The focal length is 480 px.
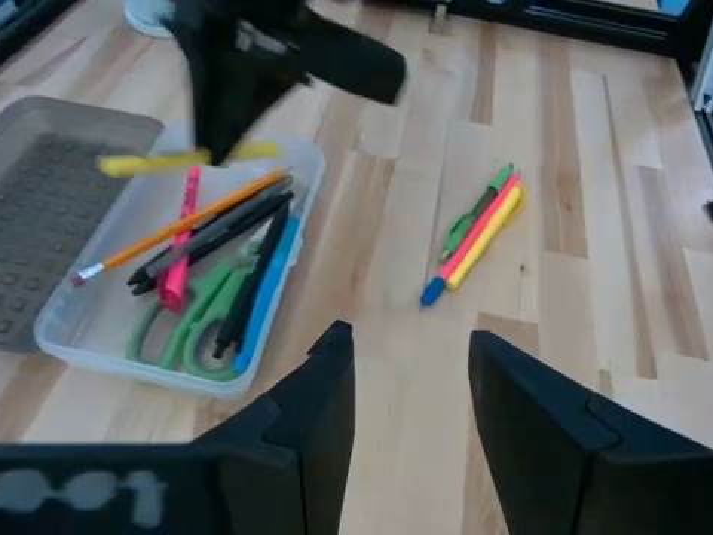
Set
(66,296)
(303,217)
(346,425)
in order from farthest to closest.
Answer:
(303,217), (66,296), (346,425)

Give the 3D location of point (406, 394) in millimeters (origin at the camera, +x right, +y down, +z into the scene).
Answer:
(33, 85, 319)

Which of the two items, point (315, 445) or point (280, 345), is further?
point (280, 345)

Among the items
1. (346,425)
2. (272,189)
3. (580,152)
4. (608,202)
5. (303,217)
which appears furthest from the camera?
(580,152)

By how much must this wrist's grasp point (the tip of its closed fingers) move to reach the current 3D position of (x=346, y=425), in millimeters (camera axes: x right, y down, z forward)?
(-16, 8, -22)

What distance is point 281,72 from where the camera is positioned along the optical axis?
0.265 metres

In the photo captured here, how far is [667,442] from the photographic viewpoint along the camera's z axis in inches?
2.31

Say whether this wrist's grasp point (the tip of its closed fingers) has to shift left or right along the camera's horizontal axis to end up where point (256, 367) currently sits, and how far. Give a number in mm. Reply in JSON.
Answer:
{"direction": "left", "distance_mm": 76}

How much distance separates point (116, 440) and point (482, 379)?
0.271 m

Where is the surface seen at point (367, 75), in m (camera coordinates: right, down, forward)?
(0.006, -0.095, 0.238)

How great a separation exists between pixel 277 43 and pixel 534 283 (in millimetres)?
259

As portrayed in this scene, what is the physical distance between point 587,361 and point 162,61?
0.500 meters

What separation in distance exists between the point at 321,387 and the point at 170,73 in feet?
1.688

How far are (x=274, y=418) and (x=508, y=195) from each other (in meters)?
0.392

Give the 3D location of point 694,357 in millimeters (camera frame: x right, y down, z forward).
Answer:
(255, 68, 350)

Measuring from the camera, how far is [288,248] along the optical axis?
0.357 m

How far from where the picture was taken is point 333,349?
0.313 ft

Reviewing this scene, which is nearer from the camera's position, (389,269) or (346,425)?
(346,425)

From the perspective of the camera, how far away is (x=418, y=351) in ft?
1.109

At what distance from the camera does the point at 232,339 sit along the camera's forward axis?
1.015 ft

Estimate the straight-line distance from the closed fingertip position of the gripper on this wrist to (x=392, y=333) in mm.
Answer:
238

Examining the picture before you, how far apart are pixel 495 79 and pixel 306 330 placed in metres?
0.384

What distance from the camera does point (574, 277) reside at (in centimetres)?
38.6

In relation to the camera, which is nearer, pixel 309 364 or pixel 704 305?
pixel 309 364

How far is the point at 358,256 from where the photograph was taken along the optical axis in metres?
0.383

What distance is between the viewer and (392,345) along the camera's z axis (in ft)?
1.113

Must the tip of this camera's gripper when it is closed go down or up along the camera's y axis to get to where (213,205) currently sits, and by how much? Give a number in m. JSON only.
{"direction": "up", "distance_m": 0.066}
